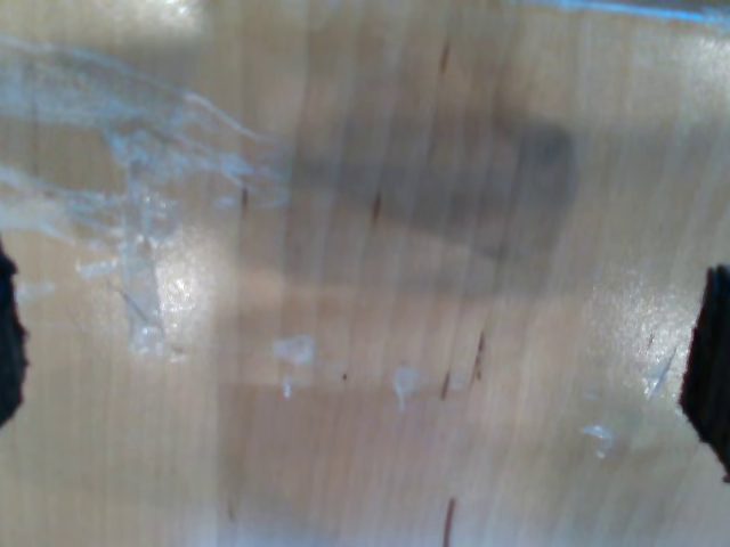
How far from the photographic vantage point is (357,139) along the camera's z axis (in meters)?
0.102

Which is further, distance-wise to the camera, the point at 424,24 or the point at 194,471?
the point at 194,471

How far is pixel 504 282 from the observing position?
0.112 metres

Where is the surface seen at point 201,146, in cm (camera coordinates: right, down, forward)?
(-2.6, -1.9, 10.3)

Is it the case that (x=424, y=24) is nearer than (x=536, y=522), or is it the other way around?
(x=424, y=24)

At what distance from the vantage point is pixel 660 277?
0.112m

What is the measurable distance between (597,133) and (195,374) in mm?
77

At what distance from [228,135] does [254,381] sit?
44 mm

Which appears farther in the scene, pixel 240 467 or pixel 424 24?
pixel 240 467

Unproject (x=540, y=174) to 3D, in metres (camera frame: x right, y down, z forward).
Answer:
(0.025, -0.014, 0.104)

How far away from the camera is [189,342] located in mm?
119

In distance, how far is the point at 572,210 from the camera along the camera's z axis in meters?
0.107

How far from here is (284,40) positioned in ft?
0.316

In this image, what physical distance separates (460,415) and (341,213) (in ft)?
0.143

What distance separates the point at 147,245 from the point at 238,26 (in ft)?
0.123

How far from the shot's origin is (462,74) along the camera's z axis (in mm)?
98

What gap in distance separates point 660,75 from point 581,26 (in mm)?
14

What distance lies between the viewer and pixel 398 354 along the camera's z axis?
11.9 centimetres

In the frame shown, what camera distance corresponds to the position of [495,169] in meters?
0.104

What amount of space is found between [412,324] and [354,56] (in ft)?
0.145

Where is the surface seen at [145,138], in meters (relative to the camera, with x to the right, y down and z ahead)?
(-0.034, -0.020, 0.103)
